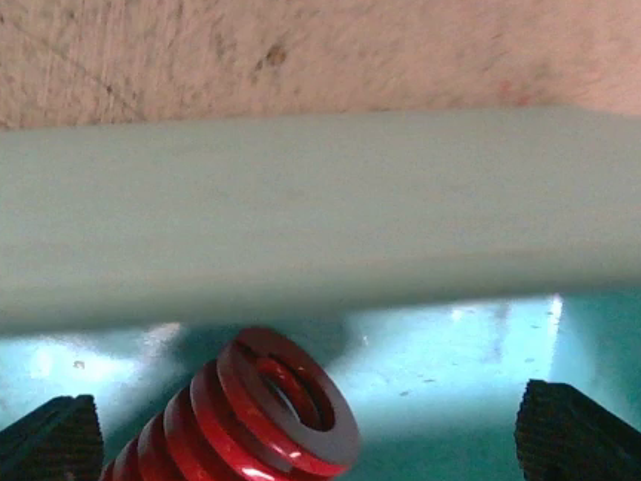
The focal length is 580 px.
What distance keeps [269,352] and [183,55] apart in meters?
0.06

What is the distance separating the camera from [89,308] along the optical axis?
0.05m

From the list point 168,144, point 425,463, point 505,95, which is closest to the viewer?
point 168,144

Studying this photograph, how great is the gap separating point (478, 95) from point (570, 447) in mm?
59

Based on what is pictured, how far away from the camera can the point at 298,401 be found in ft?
0.36

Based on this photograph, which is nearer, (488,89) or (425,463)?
(488,89)

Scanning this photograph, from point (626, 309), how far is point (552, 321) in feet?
0.05

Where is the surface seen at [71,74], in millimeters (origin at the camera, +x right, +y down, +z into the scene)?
(-40, -27, 91)

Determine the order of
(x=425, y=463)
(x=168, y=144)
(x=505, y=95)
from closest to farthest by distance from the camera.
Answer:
(x=168, y=144) → (x=505, y=95) → (x=425, y=463)

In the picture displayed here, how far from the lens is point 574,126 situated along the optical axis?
0.309ft

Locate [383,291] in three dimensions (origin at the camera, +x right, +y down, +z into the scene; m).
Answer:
(0.006, 0.005, 0.053)

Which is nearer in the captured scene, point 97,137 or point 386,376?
point 97,137

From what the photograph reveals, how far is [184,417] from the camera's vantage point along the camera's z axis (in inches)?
3.89

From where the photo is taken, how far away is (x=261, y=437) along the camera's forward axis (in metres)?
0.10

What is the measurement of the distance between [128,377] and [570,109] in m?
0.10

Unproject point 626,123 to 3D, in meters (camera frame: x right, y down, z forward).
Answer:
(0.051, -0.019, 0.097)

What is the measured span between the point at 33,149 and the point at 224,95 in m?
0.03

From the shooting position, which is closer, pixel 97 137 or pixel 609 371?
pixel 97 137

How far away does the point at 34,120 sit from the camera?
0.304 feet

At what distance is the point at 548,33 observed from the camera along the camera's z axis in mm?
101

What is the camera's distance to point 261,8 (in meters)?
0.09

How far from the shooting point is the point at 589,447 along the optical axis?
76 millimetres

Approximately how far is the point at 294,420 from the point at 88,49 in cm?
7.0
